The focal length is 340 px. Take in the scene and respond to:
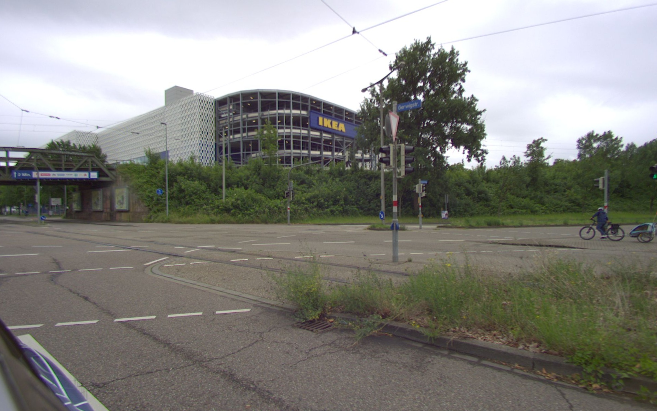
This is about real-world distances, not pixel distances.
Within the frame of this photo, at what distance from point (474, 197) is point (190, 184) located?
1489 inches

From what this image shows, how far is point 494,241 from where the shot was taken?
52.9 feet

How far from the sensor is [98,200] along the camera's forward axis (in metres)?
45.2

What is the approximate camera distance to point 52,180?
138 feet

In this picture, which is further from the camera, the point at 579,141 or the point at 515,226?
the point at 579,141

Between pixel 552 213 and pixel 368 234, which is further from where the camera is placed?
pixel 552 213

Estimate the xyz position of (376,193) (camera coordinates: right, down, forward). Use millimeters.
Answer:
(7030, -1371, 44910)

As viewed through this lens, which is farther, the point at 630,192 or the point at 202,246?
the point at 630,192

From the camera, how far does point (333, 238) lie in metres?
17.2

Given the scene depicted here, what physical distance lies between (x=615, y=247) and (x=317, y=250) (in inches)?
479

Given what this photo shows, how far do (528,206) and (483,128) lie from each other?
1521cm

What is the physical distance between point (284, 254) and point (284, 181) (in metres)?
31.7

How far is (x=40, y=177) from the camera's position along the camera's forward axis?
4117 centimetres

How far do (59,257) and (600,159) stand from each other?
57.7 meters

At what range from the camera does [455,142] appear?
38749 millimetres

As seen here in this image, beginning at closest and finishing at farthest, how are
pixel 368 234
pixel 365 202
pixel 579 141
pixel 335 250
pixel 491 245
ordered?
1. pixel 335 250
2. pixel 491 245
3. pixel 368 234
4. pixel 365 202
5. pixel 579 141

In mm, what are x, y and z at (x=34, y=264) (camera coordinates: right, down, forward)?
(-8411, 1695, 9925)

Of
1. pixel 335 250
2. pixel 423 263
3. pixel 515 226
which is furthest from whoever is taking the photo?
pixel 515 226

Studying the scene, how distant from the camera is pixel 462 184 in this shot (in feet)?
166

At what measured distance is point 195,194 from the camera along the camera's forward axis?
37472mm

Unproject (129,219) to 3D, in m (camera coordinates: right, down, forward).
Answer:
(-22.33, 1.73, 39.38)

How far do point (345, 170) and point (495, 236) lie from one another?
31.4 metres

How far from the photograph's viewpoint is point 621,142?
54.6 m
